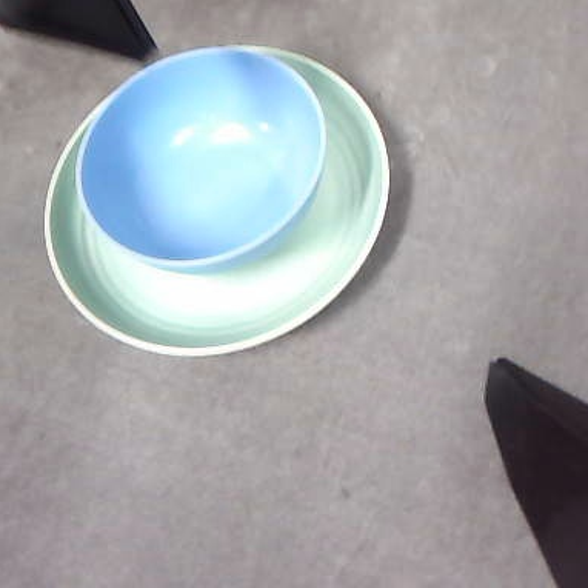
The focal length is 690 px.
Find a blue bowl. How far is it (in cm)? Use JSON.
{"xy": [203, 153], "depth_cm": 43.4}
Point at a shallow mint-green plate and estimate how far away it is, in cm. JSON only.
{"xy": [165, 311], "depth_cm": 39.1}
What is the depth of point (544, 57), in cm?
41.0
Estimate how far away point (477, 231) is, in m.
0.371
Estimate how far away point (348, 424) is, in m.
0.340
